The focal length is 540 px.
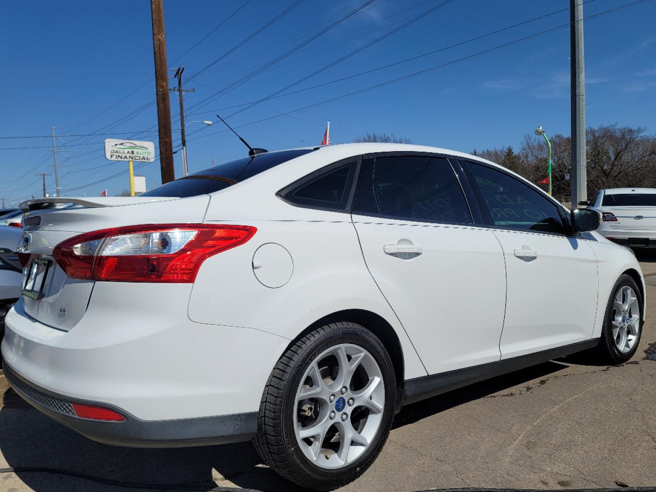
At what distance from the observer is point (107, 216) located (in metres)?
2.12

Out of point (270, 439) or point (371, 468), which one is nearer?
point (270, 439)

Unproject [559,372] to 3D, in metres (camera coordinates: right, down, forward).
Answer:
(1.78, 0.97, 4.20)

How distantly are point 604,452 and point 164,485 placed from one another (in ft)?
7.20

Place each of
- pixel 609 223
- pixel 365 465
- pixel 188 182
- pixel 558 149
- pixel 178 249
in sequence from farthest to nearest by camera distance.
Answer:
pixel 558 149 → pixel 609 223 → pixel 188 182 → pixel 365 465 → pixel 178 249

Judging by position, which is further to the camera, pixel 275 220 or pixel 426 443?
pixel 426 443

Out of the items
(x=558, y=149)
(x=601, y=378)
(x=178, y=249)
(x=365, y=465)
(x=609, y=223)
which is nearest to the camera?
(x=178, y=249)

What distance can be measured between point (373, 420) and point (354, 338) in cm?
45

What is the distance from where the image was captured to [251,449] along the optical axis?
9.61ft

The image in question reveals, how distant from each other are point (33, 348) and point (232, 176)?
3.86ft

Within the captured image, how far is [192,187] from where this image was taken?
2.78 meters

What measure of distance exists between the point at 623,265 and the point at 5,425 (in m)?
4.46

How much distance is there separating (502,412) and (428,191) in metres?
1.46

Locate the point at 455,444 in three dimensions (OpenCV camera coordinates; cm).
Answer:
(68, 106, 291)

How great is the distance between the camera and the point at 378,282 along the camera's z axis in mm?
2485

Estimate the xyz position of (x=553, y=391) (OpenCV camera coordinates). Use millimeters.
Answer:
(1538, 993, 3716)

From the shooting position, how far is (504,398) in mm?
3599

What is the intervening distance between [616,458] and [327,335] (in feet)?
5.42

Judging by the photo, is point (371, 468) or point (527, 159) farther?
point (527, 159)

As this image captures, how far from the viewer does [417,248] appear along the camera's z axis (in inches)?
106

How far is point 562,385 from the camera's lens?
3.85 m

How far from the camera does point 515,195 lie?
3605 millimetres

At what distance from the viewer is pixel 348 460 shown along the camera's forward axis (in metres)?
2.45
